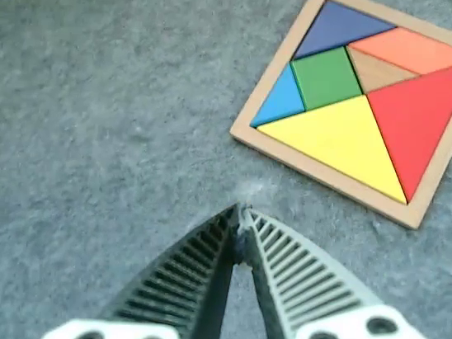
Measure the straight-line distance from the orange parallelogram at 408,49 to the big red triangle at 420,126. Use m. -> 0.050
Compute the depth of the big yellow triangle at 339,140 in camera coordinates. Use m. -> 0.218
How wide is the green square, for grasping purposes? Use m. -> 0.035
I need the actual distance from the light blue triangle at 281,98 to the big yellow triangle at 339,140, not the on-screen one. Use m. -> 0.044
